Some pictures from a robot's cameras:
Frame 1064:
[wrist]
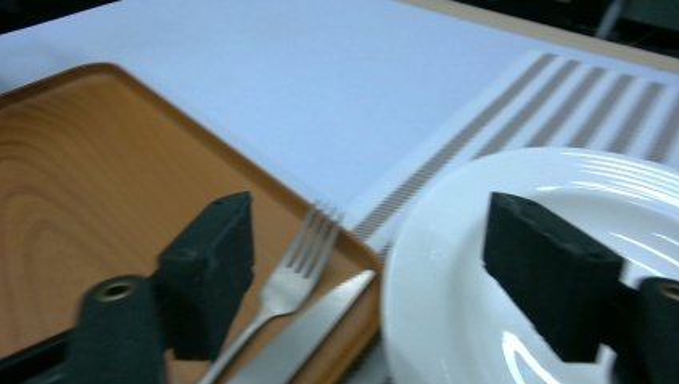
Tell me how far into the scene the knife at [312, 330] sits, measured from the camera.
6.6 in

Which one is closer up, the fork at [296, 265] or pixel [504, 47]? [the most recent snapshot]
the fork at [296, 265]

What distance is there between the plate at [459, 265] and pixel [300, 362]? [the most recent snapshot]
3.4 in

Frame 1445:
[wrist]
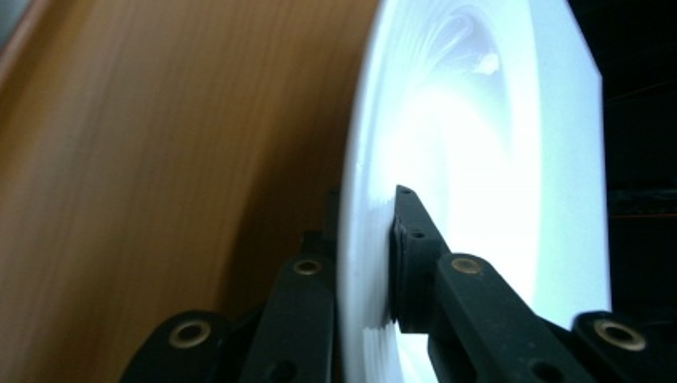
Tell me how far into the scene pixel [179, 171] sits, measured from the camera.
4.1 in

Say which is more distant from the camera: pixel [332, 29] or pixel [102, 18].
pixel [332, 29]

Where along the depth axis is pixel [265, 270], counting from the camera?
4.7 in

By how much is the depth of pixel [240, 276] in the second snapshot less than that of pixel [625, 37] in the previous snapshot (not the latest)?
48.4 in

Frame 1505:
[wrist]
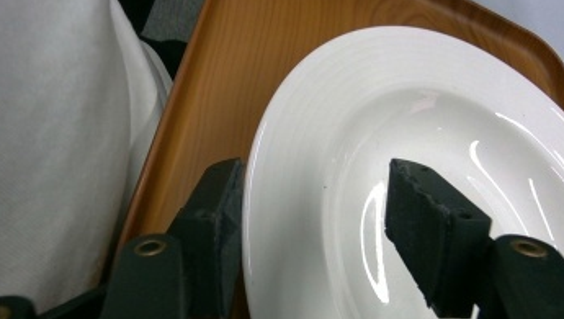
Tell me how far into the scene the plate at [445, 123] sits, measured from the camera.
7.1 in

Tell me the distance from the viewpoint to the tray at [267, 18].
7.5 in

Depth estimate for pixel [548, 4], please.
13.4 in

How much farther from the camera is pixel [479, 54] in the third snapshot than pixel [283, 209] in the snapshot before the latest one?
2.4 in

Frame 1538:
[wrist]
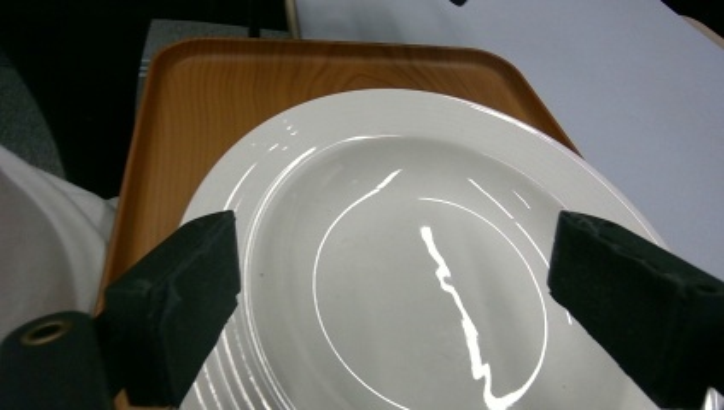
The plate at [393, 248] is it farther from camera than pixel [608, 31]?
no

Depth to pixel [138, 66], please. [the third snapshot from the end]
3.9 in

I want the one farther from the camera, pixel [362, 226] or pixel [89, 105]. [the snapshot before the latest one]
pixel [362, 226]

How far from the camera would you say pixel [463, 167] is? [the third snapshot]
7.3 in

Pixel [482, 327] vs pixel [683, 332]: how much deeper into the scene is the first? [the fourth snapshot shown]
4.3 in

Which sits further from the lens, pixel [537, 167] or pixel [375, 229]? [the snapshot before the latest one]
pixel [537, 167]

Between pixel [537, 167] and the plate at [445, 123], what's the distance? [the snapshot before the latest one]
2.2 in

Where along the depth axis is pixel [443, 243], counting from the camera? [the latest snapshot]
7.7 in

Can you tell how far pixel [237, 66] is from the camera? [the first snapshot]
14.2 in

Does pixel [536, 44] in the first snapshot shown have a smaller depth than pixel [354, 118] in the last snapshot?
no

